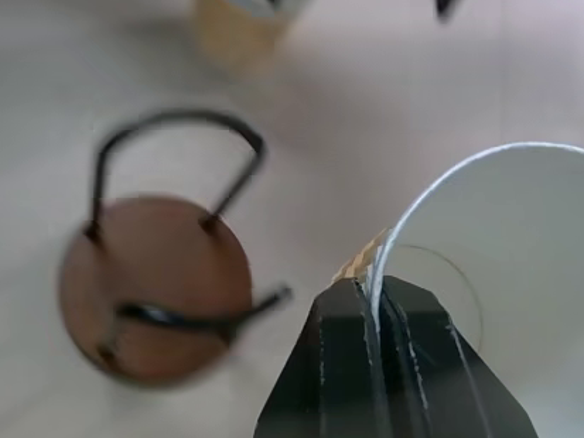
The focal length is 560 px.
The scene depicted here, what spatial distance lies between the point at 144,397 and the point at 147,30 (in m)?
0.229

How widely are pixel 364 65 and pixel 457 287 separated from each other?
312mm

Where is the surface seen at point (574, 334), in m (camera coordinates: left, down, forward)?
(-0.065, 0.026, 0.124)

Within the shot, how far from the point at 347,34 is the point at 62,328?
290mm

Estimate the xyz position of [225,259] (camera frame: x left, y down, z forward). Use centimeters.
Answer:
(3.9, 2.4, 33.1)

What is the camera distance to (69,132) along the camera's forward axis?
1.072 ft

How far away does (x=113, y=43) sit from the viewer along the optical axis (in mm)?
355

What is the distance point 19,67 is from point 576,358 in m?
0.325

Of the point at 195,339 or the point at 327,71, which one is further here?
the point at 327,71

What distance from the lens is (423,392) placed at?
63 mm

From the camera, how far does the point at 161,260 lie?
317mm

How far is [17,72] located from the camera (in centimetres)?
32.7

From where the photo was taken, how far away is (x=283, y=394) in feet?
0.221

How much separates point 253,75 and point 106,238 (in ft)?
0.500

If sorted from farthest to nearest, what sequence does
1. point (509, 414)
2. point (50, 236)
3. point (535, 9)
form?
point (535, 9), point (50, 236), point (509, 414)

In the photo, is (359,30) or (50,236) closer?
(50,236)

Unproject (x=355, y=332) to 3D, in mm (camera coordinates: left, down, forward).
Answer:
(-8, 15, 73)

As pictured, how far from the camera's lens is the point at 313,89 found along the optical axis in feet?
1.314

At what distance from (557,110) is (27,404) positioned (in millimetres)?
479

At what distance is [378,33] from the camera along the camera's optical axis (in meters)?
0.442

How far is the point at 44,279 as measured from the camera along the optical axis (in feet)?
0.969

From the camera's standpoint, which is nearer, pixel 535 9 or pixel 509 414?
pixel 509 414

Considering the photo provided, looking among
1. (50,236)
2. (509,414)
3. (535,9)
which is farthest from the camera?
(535,9)
